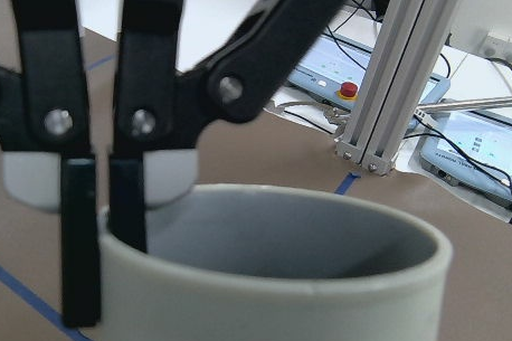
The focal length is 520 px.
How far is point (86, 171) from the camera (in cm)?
11.5
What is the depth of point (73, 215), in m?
0.12
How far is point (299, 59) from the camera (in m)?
0.11
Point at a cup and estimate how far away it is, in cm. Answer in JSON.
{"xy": [278, 308], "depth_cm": 9.7}
